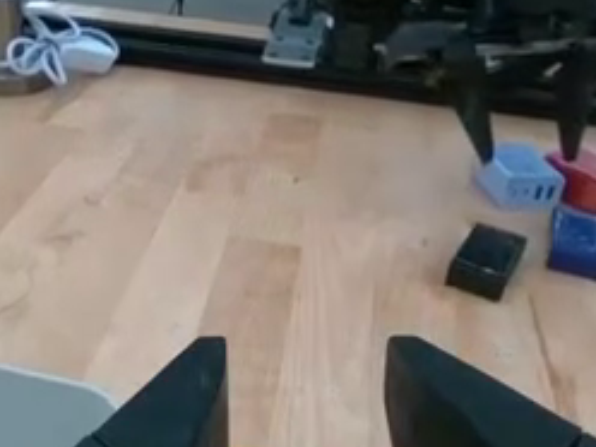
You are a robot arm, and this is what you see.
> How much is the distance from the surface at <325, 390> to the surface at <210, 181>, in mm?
~223 millimetres
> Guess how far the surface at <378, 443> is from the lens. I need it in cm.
~36.6 centimetres
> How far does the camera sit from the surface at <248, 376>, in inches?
~15.5 inches
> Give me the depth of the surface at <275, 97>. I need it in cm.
~72.1 centimetres
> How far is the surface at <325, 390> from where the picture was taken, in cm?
~39.2 centimetres
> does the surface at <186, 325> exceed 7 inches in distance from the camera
Yes
